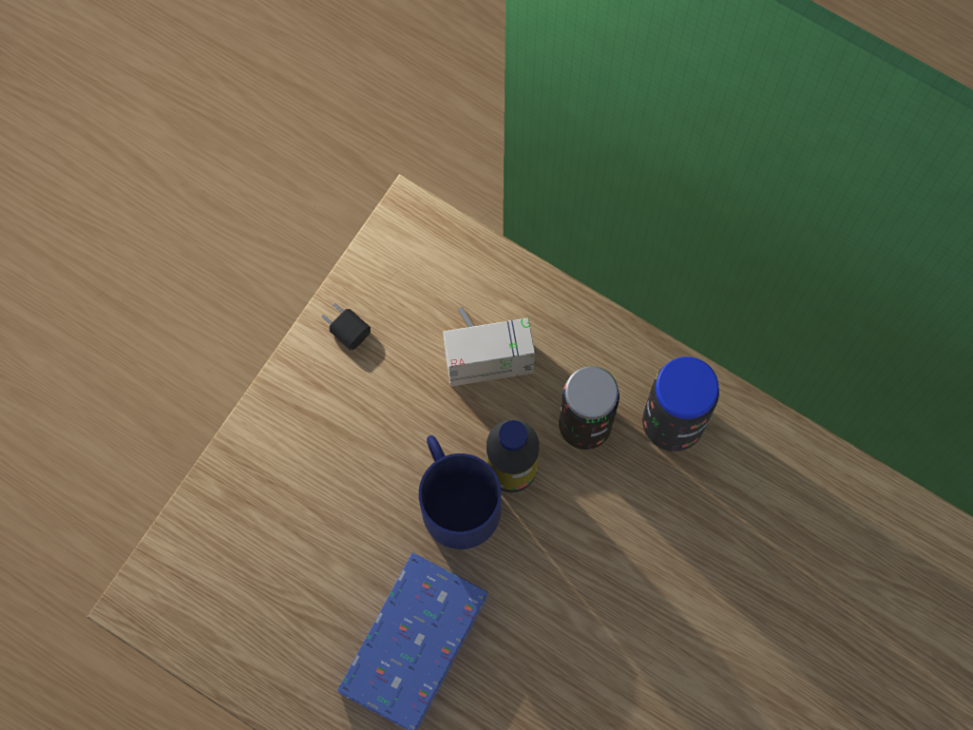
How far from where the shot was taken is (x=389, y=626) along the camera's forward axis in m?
1.807

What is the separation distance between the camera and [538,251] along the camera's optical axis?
2771 millimetres

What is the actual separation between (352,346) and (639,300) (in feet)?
2.875

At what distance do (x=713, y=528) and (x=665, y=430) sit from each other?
0.139 metres

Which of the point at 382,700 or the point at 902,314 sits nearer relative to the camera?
the point at 382,700

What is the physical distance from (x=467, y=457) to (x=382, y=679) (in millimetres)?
254

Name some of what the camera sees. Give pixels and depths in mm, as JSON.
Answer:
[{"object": "bottle", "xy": [513, 454], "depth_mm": 1763}]

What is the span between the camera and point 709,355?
272.5 cm

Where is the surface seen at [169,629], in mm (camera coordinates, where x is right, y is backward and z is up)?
(-350, -1846, -292)

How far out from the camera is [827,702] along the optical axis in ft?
5.970

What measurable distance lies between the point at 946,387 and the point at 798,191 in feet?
1.409

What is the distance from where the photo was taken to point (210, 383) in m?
2.862

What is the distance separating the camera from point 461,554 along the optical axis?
1.868 m

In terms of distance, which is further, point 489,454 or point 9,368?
point 9,368

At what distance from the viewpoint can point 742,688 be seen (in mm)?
1825

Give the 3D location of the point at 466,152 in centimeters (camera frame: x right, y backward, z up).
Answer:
(-3.6, -298.2, 37.9)

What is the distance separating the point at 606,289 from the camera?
8.982 feet
